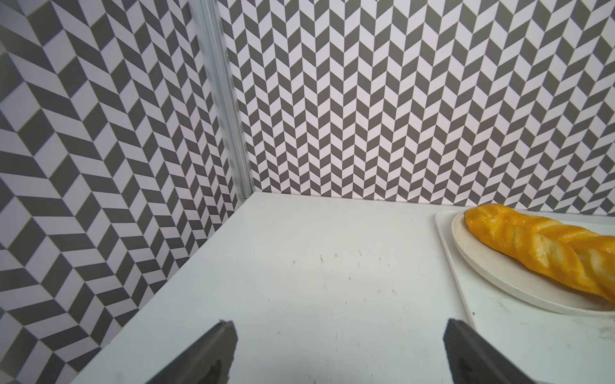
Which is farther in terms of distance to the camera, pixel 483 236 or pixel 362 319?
pixel 483 236

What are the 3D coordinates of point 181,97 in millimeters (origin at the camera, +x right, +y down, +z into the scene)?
(-224, -157, 349)

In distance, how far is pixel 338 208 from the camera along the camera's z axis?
0.44m

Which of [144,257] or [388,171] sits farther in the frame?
[388,171]

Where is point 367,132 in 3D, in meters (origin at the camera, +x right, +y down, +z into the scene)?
(0.100, -0.129, 0.440)

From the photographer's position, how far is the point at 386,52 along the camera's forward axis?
14.57 inches

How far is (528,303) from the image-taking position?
25.0cm

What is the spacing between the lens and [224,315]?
256 millimetres

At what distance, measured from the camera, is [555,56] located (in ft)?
1.09

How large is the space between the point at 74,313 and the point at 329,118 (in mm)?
449

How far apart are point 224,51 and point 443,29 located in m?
0.37

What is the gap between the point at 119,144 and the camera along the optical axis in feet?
0.86

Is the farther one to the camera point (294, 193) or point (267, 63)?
point (294, 193)

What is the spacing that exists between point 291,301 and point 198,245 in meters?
0.26

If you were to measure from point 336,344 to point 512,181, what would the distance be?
457mm

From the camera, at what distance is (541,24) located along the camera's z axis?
319mm

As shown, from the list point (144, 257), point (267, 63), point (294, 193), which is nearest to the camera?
point (144, 257)

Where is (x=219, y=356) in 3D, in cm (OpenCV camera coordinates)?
(-3.9, 5.7, 8.3)

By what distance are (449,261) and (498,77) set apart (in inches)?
11.84

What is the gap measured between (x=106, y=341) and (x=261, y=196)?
0.31m

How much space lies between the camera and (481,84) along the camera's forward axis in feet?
1.20

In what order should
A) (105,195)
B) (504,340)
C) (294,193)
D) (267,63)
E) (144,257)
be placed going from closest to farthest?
1. (504,340)
2. (105,195)
3. (144,257)
4. (267,63)
5. (294,193)

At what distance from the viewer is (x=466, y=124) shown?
1.310 feet
